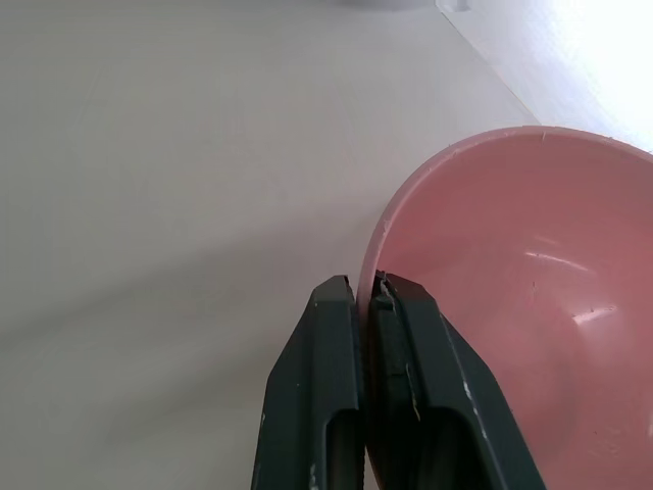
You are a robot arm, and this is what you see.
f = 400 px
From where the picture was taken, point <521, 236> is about 137mm away.
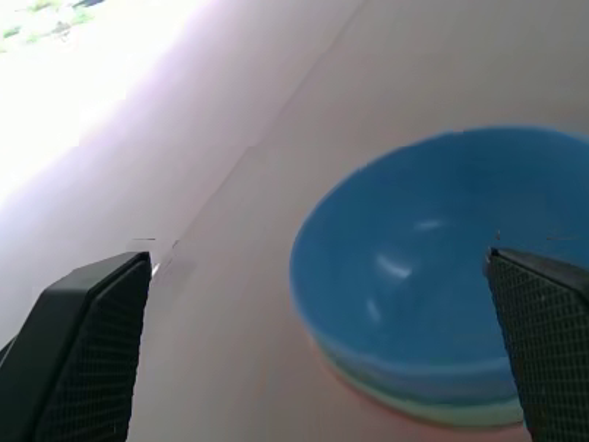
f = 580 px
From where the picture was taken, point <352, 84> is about 479mm away.
